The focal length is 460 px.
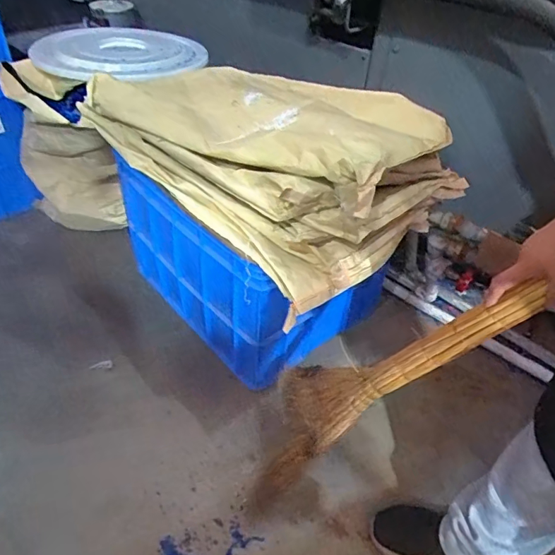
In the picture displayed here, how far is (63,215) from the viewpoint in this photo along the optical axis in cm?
141.3

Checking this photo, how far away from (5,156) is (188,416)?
1.073m

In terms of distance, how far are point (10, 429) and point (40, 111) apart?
29.48 inches

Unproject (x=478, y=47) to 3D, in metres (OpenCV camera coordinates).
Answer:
(0.465, -0.532, 1.056)

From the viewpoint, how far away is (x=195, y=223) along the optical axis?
2.904ft

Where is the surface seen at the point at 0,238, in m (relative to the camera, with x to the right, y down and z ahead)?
(-0.916, -0.130, 1.508)

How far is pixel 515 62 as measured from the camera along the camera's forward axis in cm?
104.5

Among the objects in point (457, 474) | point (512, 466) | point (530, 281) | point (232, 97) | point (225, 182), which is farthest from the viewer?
point (232, 97)

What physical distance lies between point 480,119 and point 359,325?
0.612 meters

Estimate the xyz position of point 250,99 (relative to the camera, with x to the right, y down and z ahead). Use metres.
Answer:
(-0.063, -0.412, 1.053)

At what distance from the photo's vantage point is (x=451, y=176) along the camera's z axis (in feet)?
3.300

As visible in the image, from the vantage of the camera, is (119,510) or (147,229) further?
(147,229)

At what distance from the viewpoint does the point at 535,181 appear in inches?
43.11

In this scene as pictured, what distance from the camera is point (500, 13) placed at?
1018 millimetres

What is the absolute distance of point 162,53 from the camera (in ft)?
4.400

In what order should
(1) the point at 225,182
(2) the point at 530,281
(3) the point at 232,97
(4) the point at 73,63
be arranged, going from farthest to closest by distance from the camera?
(4) the point at 73,63 > (3) the point at 232,97 > (1) the point at 225,182 > (2) the point at 530,281

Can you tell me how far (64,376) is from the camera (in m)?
1.099

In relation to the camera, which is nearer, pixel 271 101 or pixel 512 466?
pixel 512 466

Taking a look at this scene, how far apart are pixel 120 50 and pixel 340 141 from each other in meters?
0.934

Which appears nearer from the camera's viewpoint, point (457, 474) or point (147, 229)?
point (457, 474)

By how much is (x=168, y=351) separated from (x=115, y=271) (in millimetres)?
429

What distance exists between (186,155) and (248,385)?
549mm

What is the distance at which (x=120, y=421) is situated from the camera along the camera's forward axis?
101.7 cm
